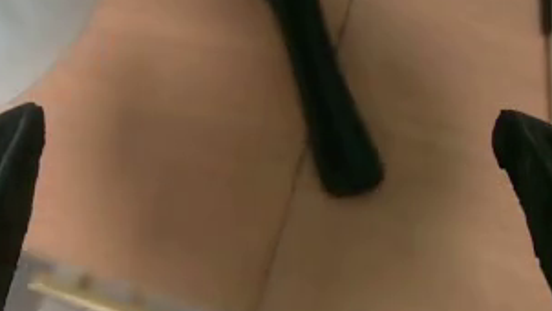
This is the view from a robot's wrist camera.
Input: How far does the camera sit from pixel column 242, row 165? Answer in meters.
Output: 0.229
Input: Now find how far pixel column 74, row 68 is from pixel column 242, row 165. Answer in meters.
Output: 0.079
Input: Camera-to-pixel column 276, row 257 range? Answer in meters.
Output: 0.218
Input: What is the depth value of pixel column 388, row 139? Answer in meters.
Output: 0.238
